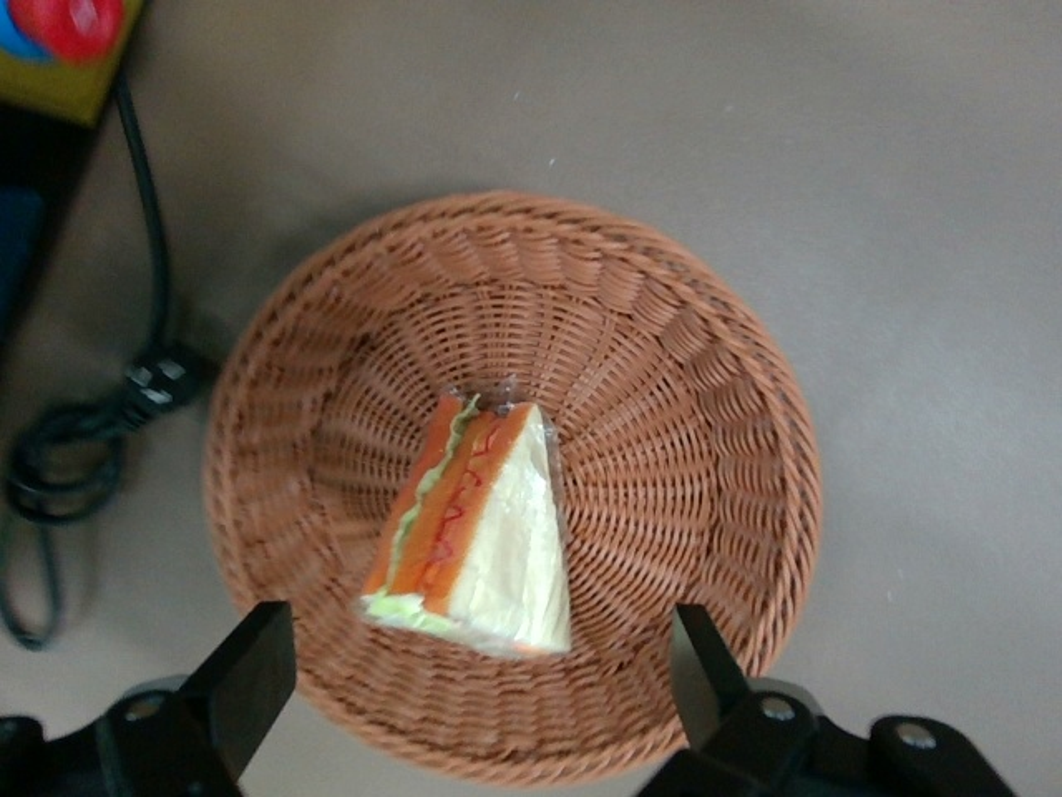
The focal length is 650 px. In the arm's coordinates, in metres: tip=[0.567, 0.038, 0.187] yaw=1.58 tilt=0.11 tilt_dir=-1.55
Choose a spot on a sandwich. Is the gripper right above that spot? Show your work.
Sandwich: pixel (482, 540)
Going straight down, the gripper lands at: (536, 475)
Offset right in the picture ≈ -0.018 m
Offset up in the picture ≈ -0.014 m
Picture right, in the arm's axes = (cos(yaw), sin(yaw)) = (cos(1.58), sin(1.58)) = (-0.009, 1.000)
Picture up, in the arm's axes = (-sin(yaw), cos(yaw)) = (-1.000, -0.009)
Move = offset right × picture right + offset up × picture up = -0.018 × (-0.009, 1.000) + (-0.014) × (-1.000, -0.009) = (0.014, -0.018) m
New position = tip + move = (0.567, 0.038) + (0.014, -0.018) = (0.581, 0.020) m
Distance to move = √(0.014² + (-0.018)²) = 0.023 m
Lined up (within 0.02 m)? 0.023 ≥ 0.02, so no
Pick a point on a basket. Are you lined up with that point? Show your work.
Basket: pixel (697, 381)
Going straight down, the gripper lands at: (536, 475)
Offset right in the picture ≈ 0.076 m
Offset up in the picture ≈ 0.037 m
Picture right, in the arm's axes = (cos(yaw), sin(yaw)) = (cos(1.58), sin(1.58)) = (-0.009, 1.000)
Picture up, in the arm's axes = (-sin(yaw), cos(yaw)) = (-1.000, -0.009)
Move = offset right × picture right + offset up × picture up = 0.076 × (-0.009, 1.000) + 0.037 × (-1.000, -0.009) = (-0.038, 0.076) m
New position = tip + move = (0.567, 0.038) + (-0.038, 0.076) = (0.529, 0.114) m
Distance to move = √((-0.038)² + 0.076²) = 0.085 m
Lined up (within 0.02 m)? 0.085 ≥ 0.02, so no
